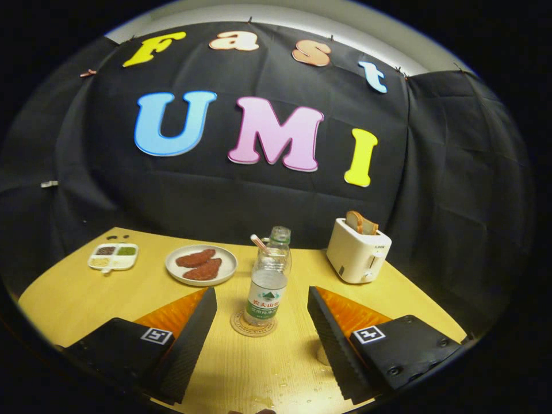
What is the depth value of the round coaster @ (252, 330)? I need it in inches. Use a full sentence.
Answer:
From the viewpoint of this photo, the round coaster @ (252, 330) is 11 in away.
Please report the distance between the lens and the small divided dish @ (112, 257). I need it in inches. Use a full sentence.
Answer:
The distance between the lens and the small divided dish @ (112, 257) is 14 in.
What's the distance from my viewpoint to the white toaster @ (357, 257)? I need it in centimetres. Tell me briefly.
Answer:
The depth of the white toaster @ (357, 257) is 45 cm.
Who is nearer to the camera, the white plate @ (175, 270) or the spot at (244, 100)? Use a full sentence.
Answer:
Between the white plate @ (175, 270) and the spot at (244, 100), the one more in the foreground is the white plate @ (175, 270).
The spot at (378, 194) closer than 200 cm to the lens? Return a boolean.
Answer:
True
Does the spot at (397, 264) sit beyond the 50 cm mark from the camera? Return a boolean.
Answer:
True
